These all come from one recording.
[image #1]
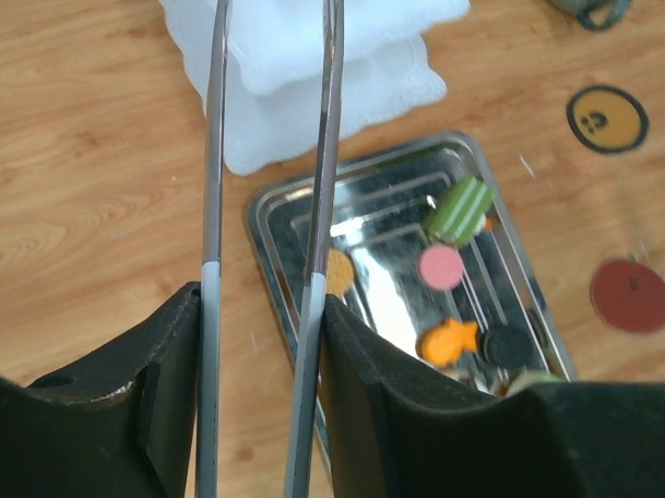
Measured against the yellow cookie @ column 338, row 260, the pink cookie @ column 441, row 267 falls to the right in the image.
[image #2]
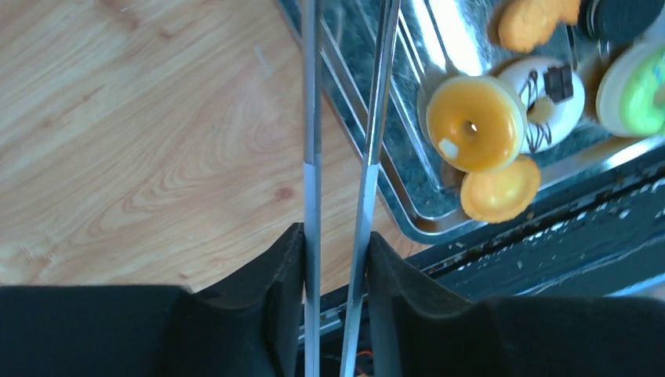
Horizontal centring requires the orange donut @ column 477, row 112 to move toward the left.
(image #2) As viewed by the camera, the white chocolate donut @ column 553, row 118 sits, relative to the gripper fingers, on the right.
